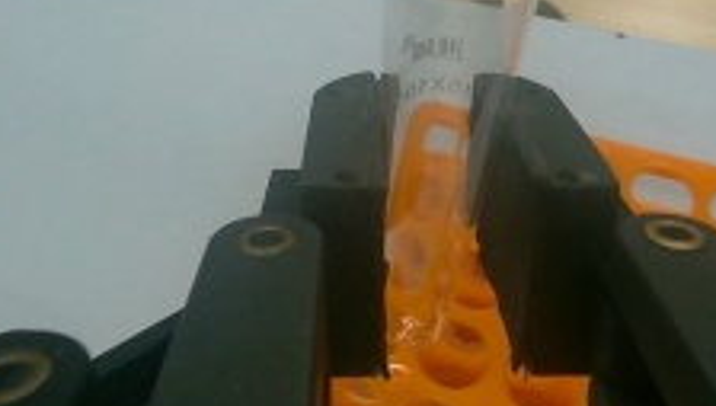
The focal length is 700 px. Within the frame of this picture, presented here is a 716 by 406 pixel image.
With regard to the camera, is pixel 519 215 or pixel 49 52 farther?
pixel 49 52

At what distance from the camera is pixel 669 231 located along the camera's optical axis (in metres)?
0.077

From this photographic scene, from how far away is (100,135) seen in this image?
11.27 inches

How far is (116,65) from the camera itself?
311 mm

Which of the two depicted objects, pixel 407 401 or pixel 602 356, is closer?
pixel 602 356

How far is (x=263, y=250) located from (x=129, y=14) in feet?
0.961

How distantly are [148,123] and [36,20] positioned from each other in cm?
9.6

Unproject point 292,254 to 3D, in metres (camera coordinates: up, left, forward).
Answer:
(-0.005, 0.007, 0.073)

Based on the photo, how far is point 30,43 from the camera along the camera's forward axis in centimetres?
32.2

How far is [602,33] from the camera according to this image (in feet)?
1.031

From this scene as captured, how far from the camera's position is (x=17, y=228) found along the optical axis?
0.261 m

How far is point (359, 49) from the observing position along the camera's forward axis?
1.028 feet

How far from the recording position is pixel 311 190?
0.079 meters

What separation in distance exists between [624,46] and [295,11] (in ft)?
0.509

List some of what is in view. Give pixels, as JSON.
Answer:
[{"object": "clear glass test tube", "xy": [458, 30]}]

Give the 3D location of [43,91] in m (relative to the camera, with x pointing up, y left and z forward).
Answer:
(0.049, 0.137, 0.303)

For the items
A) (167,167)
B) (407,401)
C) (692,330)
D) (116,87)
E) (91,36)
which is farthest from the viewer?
(91,36)

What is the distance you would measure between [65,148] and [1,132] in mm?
31
